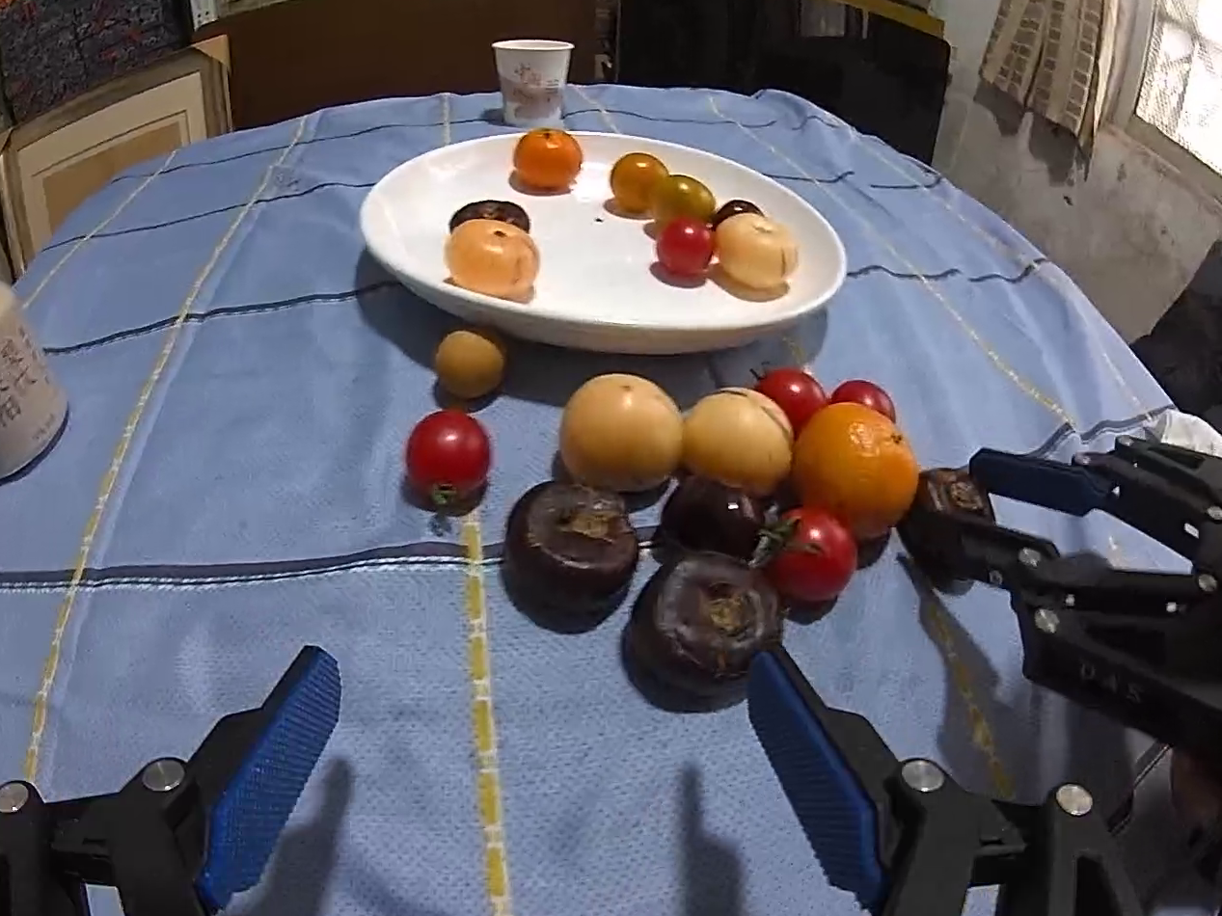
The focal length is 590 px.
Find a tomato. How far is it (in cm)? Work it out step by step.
Pixel: (446, 449)
Endpoints: (434, 413), (461, 501)
Apparent size = √((461 - 434)² + (501 - 413)²) = 92 px
Actual size ≈ 3.0 cm
Distance from the camera = focal length · actual size / apparent size = 590 · 3.0 / 92 = 19.2 cm
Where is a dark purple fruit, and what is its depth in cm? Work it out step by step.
Pixel: (708, 514)
Endpoints: (665, 504), (760, 535)
Apparent size = √((760 - 665)² + (535 - 504)²) = 100 px
Actual size ≈ 3.0 cm
Distance from the camera = focal length · actual size / apparent size = 590 · 3.0 / 100 = 17.7 cm
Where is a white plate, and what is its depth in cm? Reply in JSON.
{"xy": [601, 297], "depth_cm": 26.6}
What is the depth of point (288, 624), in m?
0.168
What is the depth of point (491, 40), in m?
1.006
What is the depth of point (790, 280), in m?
0.272
